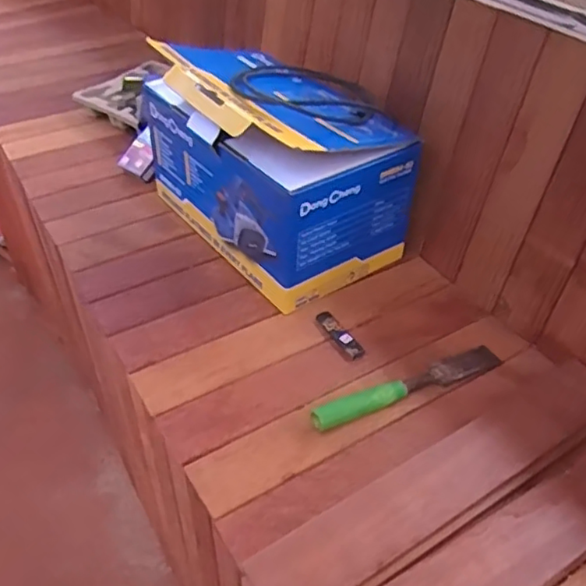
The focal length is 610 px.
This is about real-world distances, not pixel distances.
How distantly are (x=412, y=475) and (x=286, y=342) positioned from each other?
22.4 centimetres

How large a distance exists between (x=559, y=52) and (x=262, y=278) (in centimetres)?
40.5

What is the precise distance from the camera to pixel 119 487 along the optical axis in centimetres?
146.1

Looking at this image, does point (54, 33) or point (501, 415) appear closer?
point (501, 415)

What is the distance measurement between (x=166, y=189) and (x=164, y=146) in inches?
3.14

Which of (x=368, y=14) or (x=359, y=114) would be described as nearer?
(x=359, y=114)

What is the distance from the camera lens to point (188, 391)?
25.85 inches

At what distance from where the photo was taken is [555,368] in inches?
26.78

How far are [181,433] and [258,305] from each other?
20.0cm

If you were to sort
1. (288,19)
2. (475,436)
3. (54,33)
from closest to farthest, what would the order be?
(475,436) < (288,19) < (54,33)

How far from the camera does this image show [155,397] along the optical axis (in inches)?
25.34

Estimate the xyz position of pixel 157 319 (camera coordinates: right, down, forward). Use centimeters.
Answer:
(-16.6, 3.2, 74.5)

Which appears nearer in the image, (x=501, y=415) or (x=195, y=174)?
(x=501, y=415)

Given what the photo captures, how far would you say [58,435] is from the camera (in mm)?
1584

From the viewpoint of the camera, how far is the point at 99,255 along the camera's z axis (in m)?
0.837

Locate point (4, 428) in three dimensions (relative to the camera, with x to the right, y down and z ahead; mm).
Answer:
(-759, 356, 1610)

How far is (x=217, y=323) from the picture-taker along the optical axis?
0.741m

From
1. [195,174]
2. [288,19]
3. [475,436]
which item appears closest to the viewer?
[475,436]

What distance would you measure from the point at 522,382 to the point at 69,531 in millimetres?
1142

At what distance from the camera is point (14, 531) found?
140.3 centimetres

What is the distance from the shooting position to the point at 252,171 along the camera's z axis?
69.9 cm

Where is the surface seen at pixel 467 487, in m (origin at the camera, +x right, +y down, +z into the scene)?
(0.159, 0.176, 0.555)

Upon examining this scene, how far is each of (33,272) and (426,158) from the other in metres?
1.388
